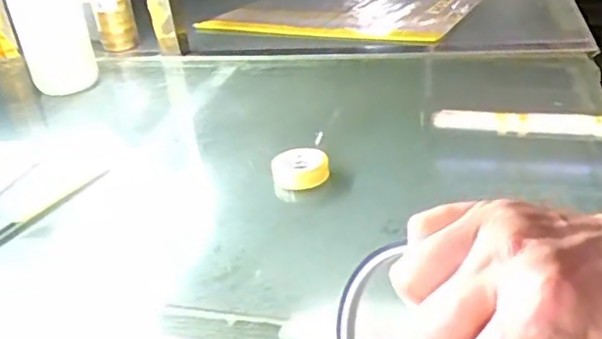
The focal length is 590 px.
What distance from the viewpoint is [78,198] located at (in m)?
0.461

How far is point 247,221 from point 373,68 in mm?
310

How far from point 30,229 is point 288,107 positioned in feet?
0.886

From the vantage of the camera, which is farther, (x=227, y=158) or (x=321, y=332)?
(x=227, y=158)

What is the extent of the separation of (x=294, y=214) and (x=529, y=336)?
0.862 ft

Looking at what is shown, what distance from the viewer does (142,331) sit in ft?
1.125

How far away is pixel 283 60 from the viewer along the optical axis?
731 mm

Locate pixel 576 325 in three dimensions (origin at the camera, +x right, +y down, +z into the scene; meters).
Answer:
(0.086, 0.049, 0.185)

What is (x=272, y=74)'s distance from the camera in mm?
690

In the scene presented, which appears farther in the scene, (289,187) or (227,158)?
(227,158)

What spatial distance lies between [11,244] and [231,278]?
0.176 m

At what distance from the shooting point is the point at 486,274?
0.205 meters

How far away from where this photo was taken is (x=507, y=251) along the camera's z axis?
205 mm

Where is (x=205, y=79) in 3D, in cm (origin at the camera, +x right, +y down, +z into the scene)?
(-11.2, -10.5, 69.3)

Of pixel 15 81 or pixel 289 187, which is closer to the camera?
pixel 289 187

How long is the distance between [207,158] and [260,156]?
47 millimetres

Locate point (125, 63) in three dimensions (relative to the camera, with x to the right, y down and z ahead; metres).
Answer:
(-0.240, -0.145, 0.807)

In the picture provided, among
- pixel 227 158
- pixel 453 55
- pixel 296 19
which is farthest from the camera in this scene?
pixel 296 19

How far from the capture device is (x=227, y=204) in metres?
0.444

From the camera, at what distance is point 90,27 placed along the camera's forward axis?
85.7 centimetres

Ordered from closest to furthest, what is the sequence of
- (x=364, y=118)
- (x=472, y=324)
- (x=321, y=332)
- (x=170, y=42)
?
(x=472, y=324)
(x=321, y=332)
(x=364, y=118)
(x=170, y=42)

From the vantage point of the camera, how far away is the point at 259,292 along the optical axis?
0.351 metres

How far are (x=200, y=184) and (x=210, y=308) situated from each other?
137 mm
